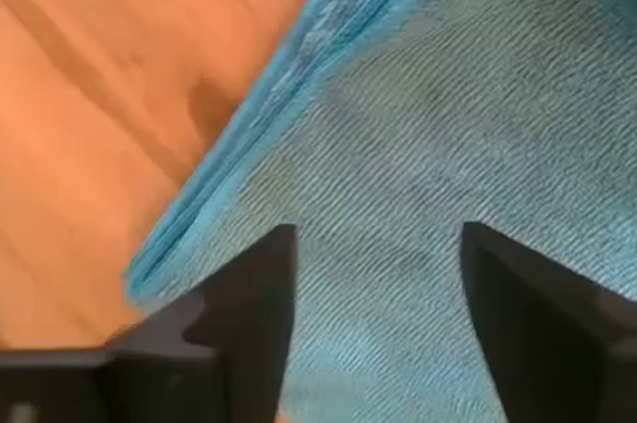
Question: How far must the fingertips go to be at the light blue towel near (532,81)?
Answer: 0.081 m

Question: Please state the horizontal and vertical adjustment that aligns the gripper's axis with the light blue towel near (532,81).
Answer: 0.052 m to the right, 0.024 m up

